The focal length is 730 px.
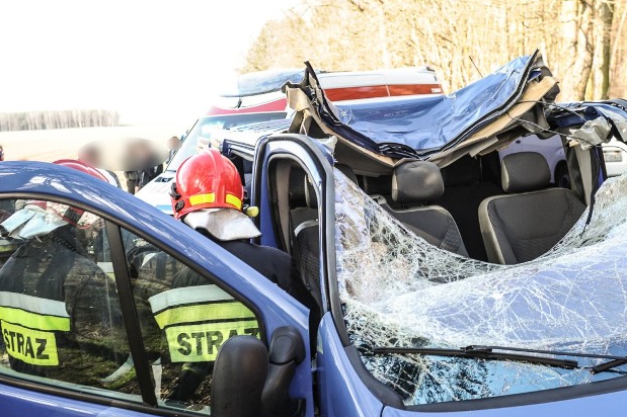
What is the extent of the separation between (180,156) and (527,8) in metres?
8.93

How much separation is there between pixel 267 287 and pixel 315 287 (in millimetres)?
595

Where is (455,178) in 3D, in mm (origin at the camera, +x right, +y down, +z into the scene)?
(920, -194, 4718)

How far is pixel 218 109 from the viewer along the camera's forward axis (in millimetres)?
9740

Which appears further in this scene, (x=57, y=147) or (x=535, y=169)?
(x=57, y=147)

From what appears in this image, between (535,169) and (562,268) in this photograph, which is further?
(535,169)

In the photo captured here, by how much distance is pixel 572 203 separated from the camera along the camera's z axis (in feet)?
14.4

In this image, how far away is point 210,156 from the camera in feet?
10.6

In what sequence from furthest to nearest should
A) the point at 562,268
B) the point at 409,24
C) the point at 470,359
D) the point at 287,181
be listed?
the point at 409,24 > the point at 287,181 > the point at 562,268 > the point at 470,359

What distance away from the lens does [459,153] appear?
13.7ft

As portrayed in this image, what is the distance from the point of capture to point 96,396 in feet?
7.14

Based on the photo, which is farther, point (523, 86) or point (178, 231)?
point (523, 86)

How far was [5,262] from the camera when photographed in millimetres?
2346

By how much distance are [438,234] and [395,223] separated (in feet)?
3.15

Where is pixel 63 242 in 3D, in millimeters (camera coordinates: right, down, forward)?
(-769, 105, 2291)

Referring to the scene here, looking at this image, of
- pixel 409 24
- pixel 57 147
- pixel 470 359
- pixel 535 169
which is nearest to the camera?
pixel 470 359

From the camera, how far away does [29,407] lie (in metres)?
2.17

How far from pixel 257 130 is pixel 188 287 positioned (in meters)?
2.89

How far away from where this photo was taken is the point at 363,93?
27.1 ft

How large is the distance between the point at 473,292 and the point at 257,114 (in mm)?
6895

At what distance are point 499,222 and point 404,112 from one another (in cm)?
110

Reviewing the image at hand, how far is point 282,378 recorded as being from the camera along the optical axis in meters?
1.90

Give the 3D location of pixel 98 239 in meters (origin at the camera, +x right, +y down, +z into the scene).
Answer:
(-0.63, 0.09, 2.20)
